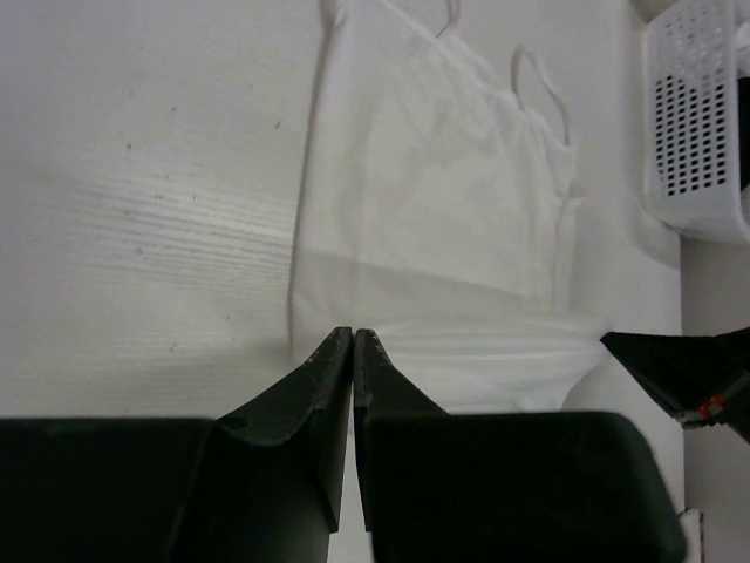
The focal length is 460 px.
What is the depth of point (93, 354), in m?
0.186
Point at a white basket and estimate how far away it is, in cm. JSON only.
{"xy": [694, 194], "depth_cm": 55.3}
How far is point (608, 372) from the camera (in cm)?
51.2
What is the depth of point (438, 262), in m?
0.329
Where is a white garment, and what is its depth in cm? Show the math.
Position in the image: (436, 219)
Edges: (445, 31), (445, 333)
Apparent size = 333 − 31 = 302 px
Actual size ≈ 22.9 cm
Depth = focal length × actual size ÷ apparent size = 460 × 22.9 ÷ 302 = 34.9 cm
